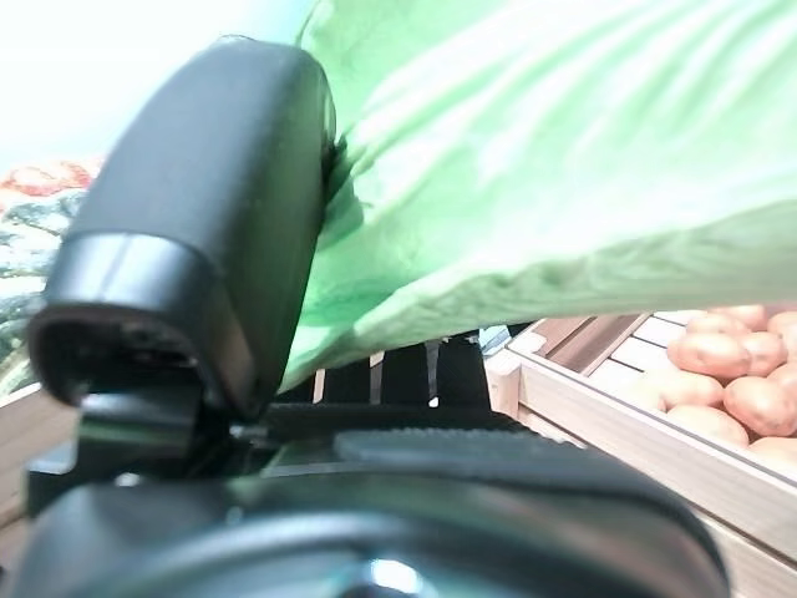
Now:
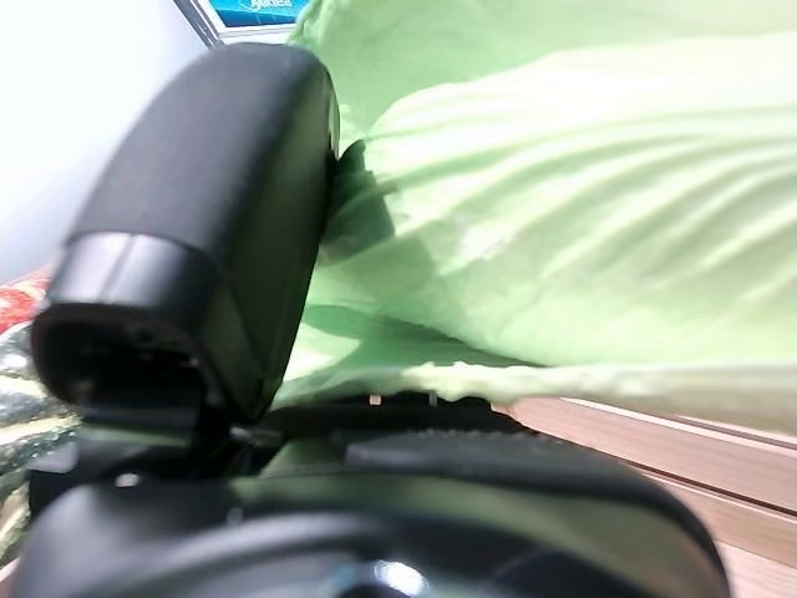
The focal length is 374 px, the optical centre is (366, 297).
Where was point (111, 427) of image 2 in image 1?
on the gripper
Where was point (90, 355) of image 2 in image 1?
on the gripper
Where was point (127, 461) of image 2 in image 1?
on the gripper
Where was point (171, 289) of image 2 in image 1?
on the gripper
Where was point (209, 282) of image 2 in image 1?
on the gripper
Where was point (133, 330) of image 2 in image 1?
on the gripper
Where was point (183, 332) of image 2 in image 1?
on the gripper
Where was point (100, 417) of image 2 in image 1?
on the gripper
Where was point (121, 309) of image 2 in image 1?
on the gripper
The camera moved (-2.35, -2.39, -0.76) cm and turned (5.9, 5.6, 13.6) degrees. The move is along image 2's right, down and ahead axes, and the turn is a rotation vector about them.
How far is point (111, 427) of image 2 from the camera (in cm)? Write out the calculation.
In image 1: it moves with the camera, so can't triangulate
Depth ≈ 5.0 cm
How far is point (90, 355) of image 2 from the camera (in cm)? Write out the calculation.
In image 1: it moves with the camera, so can't triangulate
Depth ≈ 4.8 cm
